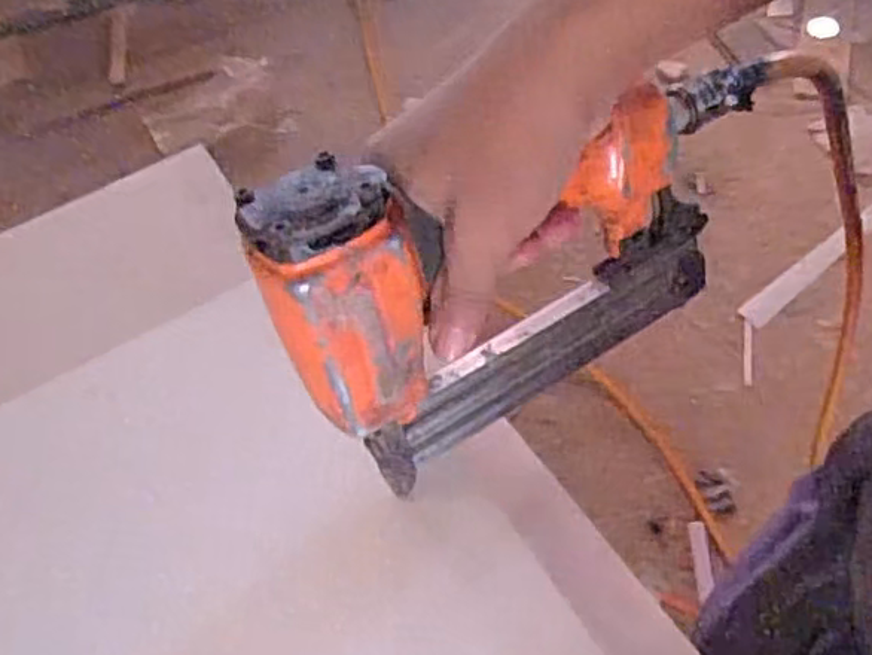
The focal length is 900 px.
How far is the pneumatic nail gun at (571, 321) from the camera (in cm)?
40.9
